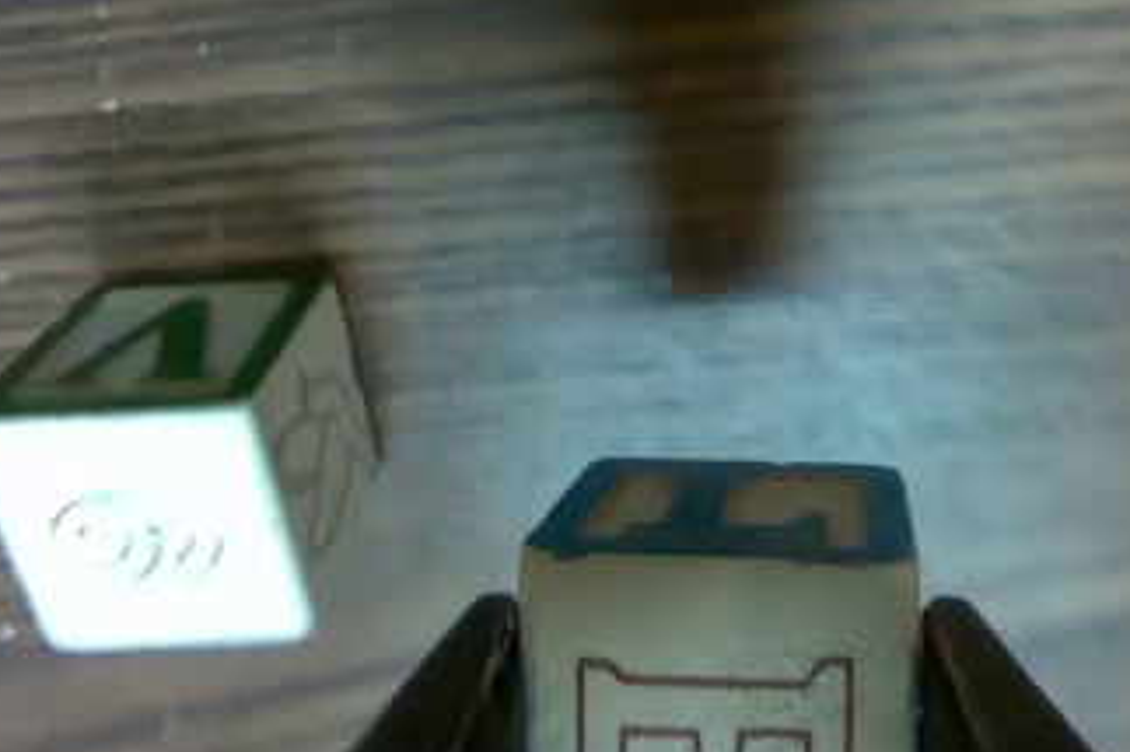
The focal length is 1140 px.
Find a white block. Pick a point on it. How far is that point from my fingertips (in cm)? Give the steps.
Where the fingertips would meet: at (714, 663), depth ≈ 9.5 cm
White block: at (715, 571), depth ≈ 8.3 cm
Ahead = object depth − fingertip depth = 8.3 − 9.5 = -1.2 cm
Right of the fingertips ≈ 0.0 cm
Down from the fingertips ≈ -1.1 cm
Total distance = √(ahead² + right² + down²) = √((-1.2)² + 0.0² + (-1.1)²) = 1.6 cm
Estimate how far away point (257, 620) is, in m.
0.121
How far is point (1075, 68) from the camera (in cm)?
12.6
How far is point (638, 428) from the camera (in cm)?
14.7
